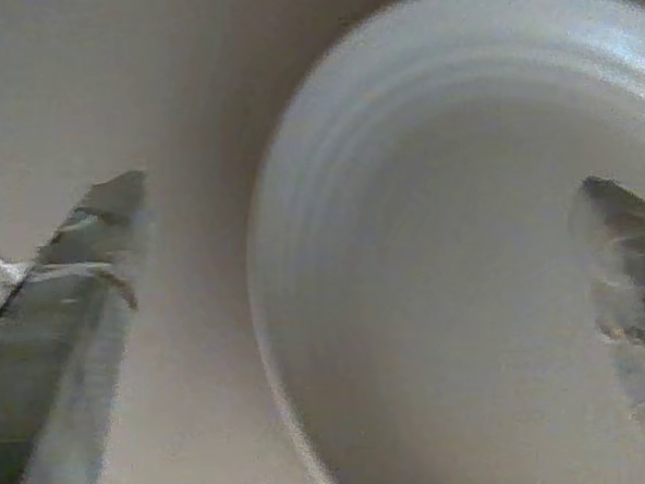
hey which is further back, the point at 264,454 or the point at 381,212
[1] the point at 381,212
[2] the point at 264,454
1
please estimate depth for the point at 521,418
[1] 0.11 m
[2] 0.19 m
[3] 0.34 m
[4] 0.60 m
2
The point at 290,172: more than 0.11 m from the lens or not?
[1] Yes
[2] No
1
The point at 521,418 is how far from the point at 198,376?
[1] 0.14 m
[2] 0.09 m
2
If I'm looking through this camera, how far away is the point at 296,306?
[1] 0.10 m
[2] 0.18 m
2
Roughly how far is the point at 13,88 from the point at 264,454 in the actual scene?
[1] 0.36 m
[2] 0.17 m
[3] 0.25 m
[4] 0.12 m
4
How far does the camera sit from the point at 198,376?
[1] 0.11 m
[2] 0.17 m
2
